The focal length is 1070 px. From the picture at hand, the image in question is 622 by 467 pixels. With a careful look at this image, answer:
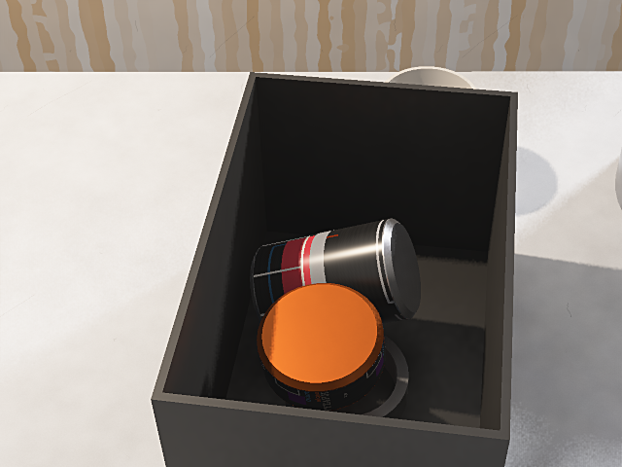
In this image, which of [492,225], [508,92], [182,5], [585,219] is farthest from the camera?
[182,5]

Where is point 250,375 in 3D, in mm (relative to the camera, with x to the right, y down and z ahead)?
(-46, 108, 816)

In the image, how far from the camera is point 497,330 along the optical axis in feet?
2.248

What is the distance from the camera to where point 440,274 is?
88.2 centimetres

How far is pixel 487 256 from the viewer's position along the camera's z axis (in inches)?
35.24

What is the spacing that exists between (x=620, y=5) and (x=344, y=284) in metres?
0.783

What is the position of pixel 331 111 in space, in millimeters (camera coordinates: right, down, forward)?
(16, -93, 813)

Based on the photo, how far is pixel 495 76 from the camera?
1067 millimetres

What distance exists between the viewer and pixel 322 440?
23.79 inches

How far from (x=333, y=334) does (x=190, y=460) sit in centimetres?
13.0

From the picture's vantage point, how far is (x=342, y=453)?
0.611m

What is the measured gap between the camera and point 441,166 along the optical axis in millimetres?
838

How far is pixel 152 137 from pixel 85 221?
120 millimetres

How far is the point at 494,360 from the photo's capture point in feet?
2.252

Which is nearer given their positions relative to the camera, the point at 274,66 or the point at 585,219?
the point at 585,219

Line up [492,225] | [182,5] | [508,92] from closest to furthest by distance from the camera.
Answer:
[508,92], [492,225], [182,5]

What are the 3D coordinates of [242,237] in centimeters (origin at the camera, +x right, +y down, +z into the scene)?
(-5.2, 0.3, 80.8)

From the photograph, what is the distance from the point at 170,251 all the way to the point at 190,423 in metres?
0.317

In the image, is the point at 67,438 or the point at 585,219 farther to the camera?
the point at 585,219

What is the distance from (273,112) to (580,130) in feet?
1.110

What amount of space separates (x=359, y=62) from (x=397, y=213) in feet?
1.942

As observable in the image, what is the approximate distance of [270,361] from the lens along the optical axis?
0.699 metres

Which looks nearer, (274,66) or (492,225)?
(492,225)
